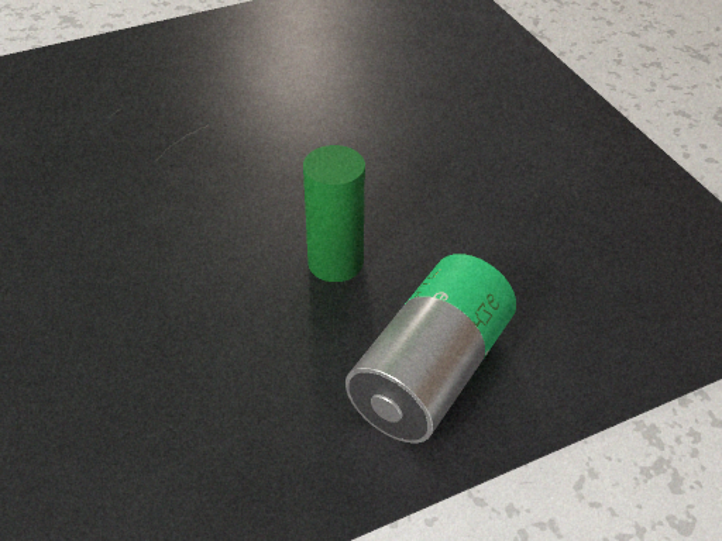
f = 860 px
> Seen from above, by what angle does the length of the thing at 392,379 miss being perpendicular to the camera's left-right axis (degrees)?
32°.
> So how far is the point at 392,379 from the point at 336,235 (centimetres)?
7.3 cm.
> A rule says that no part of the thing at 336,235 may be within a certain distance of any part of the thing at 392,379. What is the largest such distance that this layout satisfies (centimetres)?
3.2 cm.
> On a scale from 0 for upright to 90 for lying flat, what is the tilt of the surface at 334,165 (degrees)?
90°.
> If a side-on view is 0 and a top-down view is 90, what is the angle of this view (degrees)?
46°.
